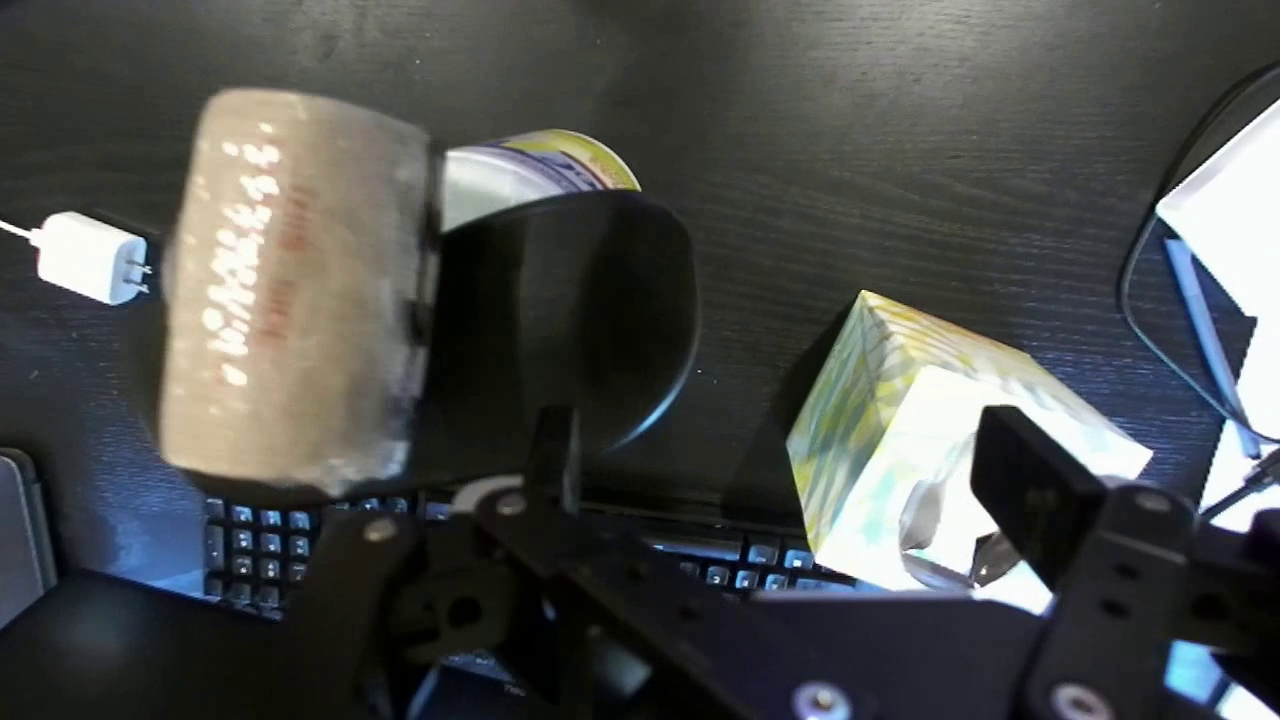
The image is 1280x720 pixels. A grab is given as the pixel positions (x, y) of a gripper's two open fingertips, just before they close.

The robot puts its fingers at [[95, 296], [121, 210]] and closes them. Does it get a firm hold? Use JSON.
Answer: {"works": true}

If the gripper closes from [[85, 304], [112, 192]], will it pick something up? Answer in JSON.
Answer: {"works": true}

